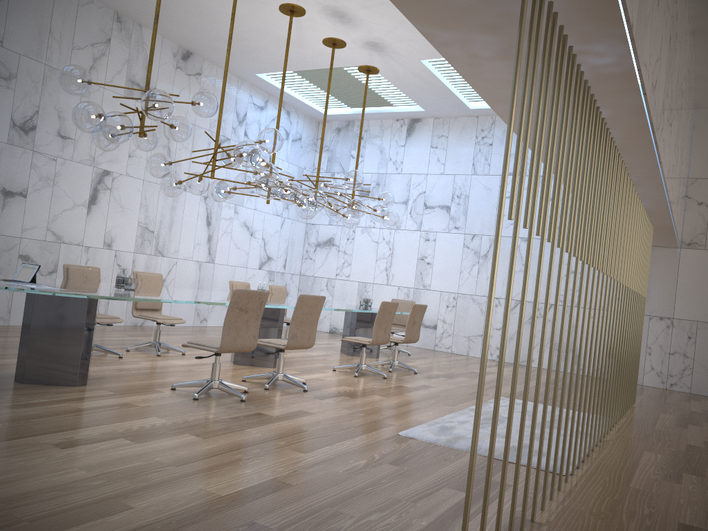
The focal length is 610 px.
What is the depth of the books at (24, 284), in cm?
481.0
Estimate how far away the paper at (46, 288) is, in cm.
470.9
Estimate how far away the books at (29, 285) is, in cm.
475.2
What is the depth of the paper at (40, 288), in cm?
470.9
